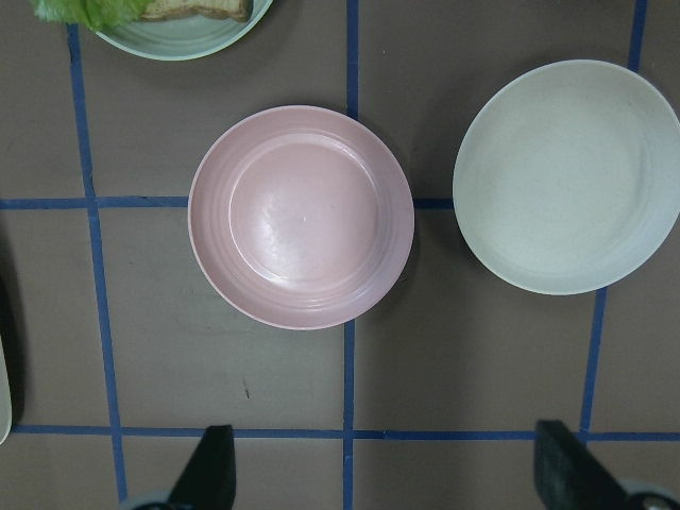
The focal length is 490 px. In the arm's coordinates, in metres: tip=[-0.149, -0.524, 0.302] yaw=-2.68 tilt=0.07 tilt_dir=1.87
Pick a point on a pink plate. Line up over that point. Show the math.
Pink plate: at (300, 216)
Where the gripper would land: (361, 257)
Gap right in the image: about -0.056 m
Gap up in the image: about 0.041 m
Image right, in the arm's axes = (cos(yaw), sin(yaw)) = (cos(-2.68), sin(-2.68)) = (-0.895, -0.445)
Image up, in the arm's axes = (-sin(yaw), cos(yaw)) = (0.445, -0.895)
Move = gap right * image right + gap up * image up = -0.056 * (-0.895, -0.445) + 0.041 * (0.445, -0.895) = (0.068, -0.012) m
New position = tip + move = (-0.149, -0.524) + (0.068, -0.012) = (-0.081, -0.536) m
Length of the move = sqrt(0.068^2 + (-0.012)^2) = 0.069 m
Lined up before moving (within 0.02 m)? 0.069 >= 0.02, so no
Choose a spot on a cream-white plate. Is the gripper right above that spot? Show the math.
Cream-white plate: at (567, 175)
Where the gripper would land: (361, 257)
Gap right in the image: about 0.186 m
Gap up in the image: about 0.073 m
Image right, in the arm's axes = (cos(yaw), sin(yaw)) = (cos(-2.68), sin(-2.68)) = (-0.895, -0.445)
Image up, in the arm's axes = (-sin(yaw), cos(yaw)) = (0.445, -0.895)
Move = gap right * image right + gap up * image up = 0.186 * (-0.895, -0.445) + 0.073 * (0.445, -0.895) = (-0.134, -0.148) m
New position = tip + move = (-0.149, -0.524) + (-0.134, -0.148) = (-0.283, -0.672) m
Length of the move = sqrt((-0.134)^2 + (-0.148)^2) = 0.200 m
Lined up (within 0.02 m)? 0.200 >= 0.02, so no
